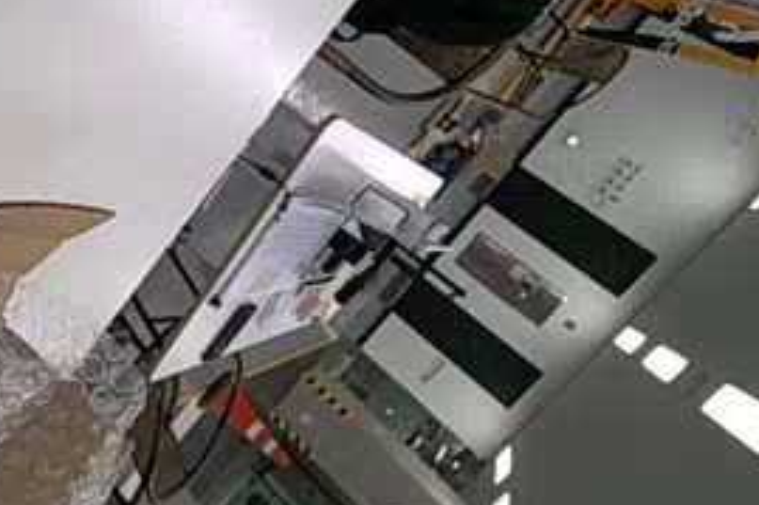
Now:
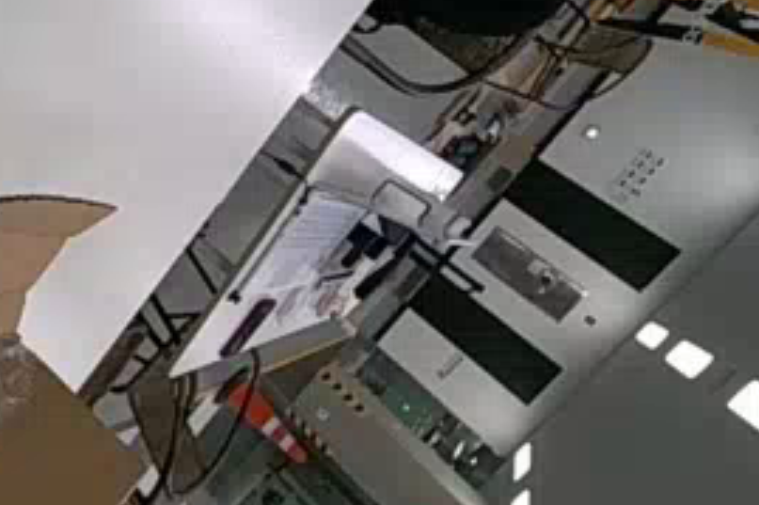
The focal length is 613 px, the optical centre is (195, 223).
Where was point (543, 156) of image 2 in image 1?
[524, 163]
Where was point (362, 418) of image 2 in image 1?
[346, 422]
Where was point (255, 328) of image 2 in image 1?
[237, 332]
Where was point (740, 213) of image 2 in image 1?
[715, 220]
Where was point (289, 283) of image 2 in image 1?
[270, 288]
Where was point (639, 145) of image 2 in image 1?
[617, 153]
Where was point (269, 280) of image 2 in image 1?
[250, 285]
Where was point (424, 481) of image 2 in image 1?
[407, 484]
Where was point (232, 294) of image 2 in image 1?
[213, 299]
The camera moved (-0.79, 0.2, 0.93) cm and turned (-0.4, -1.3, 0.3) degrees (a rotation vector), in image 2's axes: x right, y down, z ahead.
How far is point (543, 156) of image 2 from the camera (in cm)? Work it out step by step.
In image 1: (524, 163)
Lens distortion: small
Without the rotation = (524, 163) rotated by (0.4, 1.3, -0.3) degrees = (542, 156)
Shift in x = 542 - 543 = -1 px, too small to triangulate
Depth by eye ≈ 841.6 cm
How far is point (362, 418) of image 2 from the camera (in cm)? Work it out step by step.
In image 1: (346, 422)
Lens distortion: small
Without the rotation = (346, 422) rotated by (0.4, 1.3, -0.3) degrees = (362, 418)
Shift in x = 362 - 362 = 0 px, too small to triangulate
Depth by eye ≈ 754.2 cm
